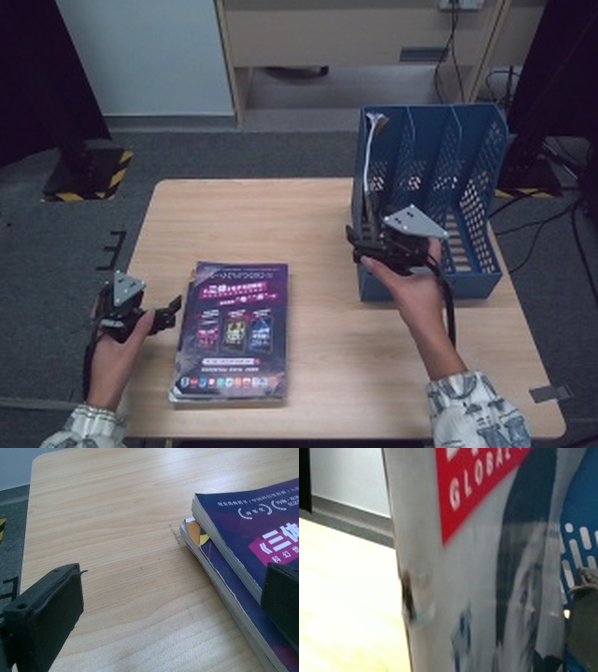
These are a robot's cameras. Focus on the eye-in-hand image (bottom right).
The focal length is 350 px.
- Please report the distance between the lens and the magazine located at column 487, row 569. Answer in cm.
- Approximately 11.5 centimetres.
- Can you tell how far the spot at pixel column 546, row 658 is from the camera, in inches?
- I'd say 10.4 inches.
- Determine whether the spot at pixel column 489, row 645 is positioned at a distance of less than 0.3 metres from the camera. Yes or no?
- yes
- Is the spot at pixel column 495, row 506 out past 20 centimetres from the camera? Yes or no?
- no
